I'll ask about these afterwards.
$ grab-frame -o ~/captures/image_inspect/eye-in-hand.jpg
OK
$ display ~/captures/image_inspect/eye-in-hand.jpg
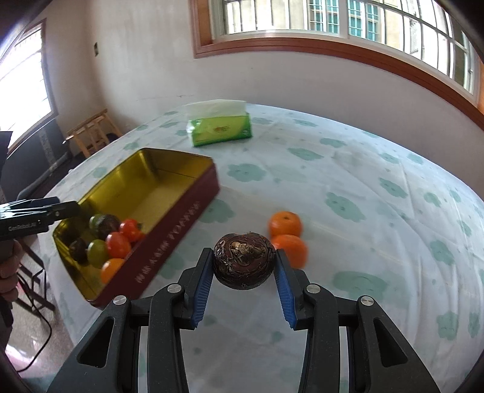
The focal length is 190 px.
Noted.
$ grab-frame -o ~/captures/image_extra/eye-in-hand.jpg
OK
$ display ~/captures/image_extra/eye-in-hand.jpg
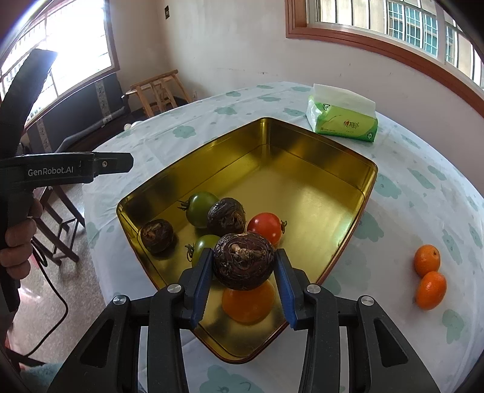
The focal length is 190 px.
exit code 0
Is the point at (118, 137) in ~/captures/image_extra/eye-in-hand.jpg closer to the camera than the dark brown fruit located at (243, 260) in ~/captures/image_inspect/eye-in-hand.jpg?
no
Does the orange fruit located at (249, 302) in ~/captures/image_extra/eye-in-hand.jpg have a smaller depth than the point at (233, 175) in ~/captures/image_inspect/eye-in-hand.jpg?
yes
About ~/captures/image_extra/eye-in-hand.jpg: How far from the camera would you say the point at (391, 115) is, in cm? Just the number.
51.4
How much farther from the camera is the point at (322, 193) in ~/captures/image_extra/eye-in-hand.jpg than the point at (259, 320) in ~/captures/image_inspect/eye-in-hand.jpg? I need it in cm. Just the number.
6.4
